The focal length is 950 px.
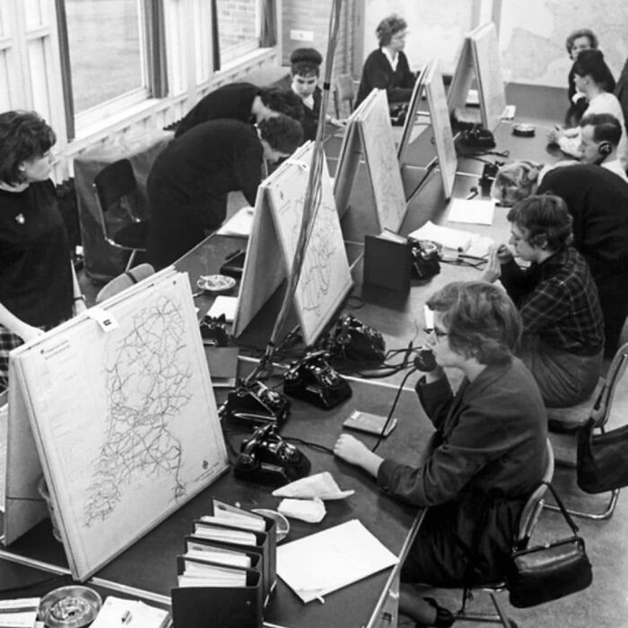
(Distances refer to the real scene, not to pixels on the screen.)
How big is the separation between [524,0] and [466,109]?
360 centimetres

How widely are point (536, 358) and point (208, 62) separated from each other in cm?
490

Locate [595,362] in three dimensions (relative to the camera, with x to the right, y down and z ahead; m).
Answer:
(1.11, 0.19, 3.75)

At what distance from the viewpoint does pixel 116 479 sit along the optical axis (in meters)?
2.25

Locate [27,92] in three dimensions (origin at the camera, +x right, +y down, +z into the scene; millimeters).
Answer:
(-1625, -1253, 5395)

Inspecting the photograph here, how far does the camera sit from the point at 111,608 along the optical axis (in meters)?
2.10

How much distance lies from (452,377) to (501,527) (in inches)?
52.1

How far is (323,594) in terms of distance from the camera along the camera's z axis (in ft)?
7.23

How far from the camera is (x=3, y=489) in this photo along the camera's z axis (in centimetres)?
242

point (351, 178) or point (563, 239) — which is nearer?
point (563, 239)

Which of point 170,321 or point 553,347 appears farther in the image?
point 553,347

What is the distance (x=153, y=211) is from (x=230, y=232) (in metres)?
0.54

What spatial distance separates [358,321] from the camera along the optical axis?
11.1 feet

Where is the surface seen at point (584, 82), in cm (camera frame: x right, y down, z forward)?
(176, -151, 620)

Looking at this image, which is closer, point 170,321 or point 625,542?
point 170,321

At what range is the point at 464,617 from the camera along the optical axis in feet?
9.57

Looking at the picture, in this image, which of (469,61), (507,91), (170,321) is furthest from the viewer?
(507,91)

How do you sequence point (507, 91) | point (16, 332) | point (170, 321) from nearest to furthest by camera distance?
point (170, 321)
point (16, 332)
point (507, 91)

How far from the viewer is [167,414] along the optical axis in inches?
94.7

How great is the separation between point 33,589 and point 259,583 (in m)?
0.55

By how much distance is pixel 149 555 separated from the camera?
229 centimetres

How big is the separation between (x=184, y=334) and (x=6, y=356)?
130 centimetres

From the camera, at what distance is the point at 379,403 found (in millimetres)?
3027
